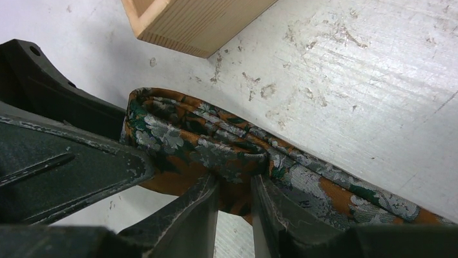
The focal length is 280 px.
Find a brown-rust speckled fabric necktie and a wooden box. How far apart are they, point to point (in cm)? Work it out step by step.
Brown-rust speckled fabric necktie: pixel (197, 139), depth ≈ 14.1 cm
Wooden box: pixel (188, 21), depth ≈ 13.7 cm
Offset across the image ≈ 5.8 cm
Depth offset = 14.1 - 13.7 = 0.4 cm
Distance = √(offset across the image² + depth offset²) = √(5.8² + 0.4²) = 5.8 cm
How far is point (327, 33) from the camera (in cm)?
13.6
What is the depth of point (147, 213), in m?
0.220
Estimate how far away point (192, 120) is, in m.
0.160
